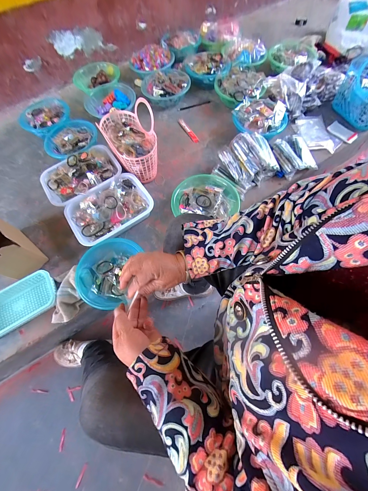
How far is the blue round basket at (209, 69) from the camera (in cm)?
106.3
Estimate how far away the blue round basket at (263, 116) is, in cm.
88.5
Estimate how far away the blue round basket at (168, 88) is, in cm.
104.2
